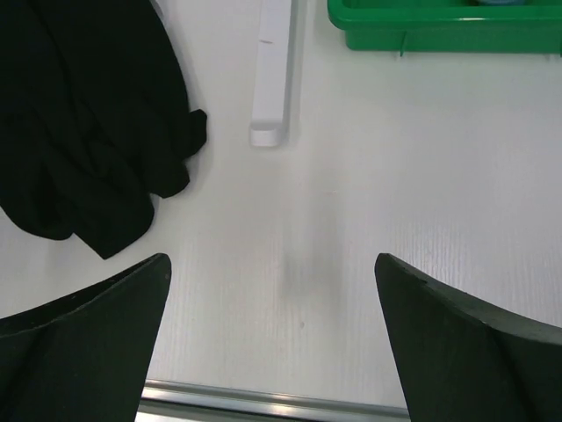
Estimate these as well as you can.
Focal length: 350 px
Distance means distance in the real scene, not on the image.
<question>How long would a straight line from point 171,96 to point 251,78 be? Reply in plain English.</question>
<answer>Point 171,96 and point 251,78 sit about 0.077 m from each other.</answer>
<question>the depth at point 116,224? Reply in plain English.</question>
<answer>Measured from the camera, point 116,224 is 0.311 m away.</answer>
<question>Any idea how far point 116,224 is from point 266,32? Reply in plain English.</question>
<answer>The estimated distance from point 266,32 to point 116,224 is 0.223 m.</answer>
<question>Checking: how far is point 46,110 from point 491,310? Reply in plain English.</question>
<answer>Point 491,310 lies at a distance from point 46,110 of about 0.353 m.</answer>
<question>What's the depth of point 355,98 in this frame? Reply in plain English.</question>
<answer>In camera coordinates, point 355,98 has a depth of 0.309 m.</answer>
